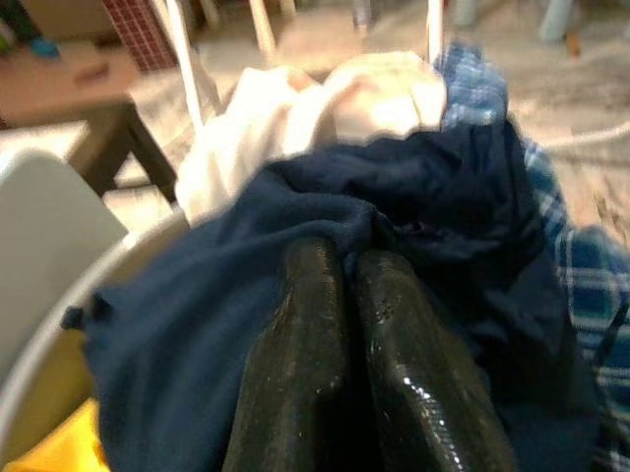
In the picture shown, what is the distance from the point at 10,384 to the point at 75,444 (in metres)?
0.058

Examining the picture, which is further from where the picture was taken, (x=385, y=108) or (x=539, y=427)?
(x=385, y=108)

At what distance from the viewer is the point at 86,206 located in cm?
36.4

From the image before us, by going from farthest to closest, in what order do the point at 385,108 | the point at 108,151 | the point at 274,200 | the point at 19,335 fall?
1. the point at 108,151
2. the point at 19,335
3. the point at 385,108
4. the point at 274,200

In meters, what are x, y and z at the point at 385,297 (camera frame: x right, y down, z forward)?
(0.012, 0.011, 0.069)

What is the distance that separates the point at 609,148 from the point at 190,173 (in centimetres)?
123.4

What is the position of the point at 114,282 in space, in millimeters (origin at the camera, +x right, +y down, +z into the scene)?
(-149, 34, 288)

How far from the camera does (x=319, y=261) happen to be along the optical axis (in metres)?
0.082

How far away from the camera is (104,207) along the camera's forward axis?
1.268 feet

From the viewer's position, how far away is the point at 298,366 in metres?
0.058

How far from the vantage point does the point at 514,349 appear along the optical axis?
0.133 m

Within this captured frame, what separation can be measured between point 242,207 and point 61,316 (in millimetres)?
223

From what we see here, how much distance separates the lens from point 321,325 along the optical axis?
63 mm

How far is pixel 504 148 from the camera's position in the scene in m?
0.139

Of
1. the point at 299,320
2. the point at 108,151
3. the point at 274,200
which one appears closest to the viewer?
the point at 299,320

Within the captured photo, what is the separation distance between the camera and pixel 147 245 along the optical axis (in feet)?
0.979

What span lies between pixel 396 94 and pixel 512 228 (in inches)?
3.88

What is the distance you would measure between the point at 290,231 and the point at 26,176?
30.9 cm

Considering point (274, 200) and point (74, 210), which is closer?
point (274, 200)

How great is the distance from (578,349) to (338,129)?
14.2 centimetres

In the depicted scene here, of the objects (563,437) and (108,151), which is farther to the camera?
(108,151)

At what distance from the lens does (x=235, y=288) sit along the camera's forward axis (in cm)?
11.0

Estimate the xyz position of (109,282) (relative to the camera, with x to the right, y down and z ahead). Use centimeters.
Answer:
(-15.2, 3.4, 28.6)
